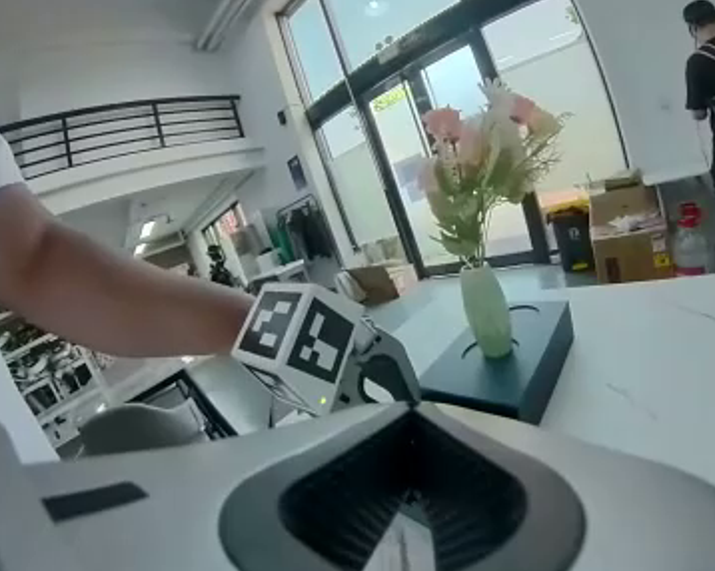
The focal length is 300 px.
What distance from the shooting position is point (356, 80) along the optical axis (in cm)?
323.7

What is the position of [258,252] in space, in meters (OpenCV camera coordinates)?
(-1.635, -0.524, 4.977)

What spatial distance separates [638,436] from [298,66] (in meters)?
5.027

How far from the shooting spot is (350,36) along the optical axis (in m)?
3.067

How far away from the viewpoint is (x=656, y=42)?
3.588ft

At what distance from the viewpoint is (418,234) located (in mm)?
3638

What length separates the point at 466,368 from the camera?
14.78 inches

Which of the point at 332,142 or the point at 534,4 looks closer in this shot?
the point at 534,4

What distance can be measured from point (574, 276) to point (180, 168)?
4995mm

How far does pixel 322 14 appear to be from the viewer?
10.381 ft

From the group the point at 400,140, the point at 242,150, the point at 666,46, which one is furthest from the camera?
the point at 242,150

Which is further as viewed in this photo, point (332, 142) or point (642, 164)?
point (332, 142)

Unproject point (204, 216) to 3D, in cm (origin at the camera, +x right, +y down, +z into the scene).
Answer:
(-330.9, -141.0, 624.6)

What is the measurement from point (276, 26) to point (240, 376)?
4.787m

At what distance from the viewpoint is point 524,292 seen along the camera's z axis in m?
2.360

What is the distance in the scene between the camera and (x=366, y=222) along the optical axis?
13.495 ft

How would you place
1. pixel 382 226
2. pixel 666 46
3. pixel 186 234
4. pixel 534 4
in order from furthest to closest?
pixel 186 234 > pixel 382 226 > pixel 534 4 > pixel 666 46

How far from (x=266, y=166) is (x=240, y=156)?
17.17 inches

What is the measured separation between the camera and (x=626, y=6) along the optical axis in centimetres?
111.6

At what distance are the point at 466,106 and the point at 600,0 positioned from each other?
1.574m

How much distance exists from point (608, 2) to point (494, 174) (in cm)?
277.6

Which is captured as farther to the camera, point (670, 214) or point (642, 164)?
point (642, 164)

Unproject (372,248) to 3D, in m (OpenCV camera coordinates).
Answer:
(0.202, -0.517, 4.219)
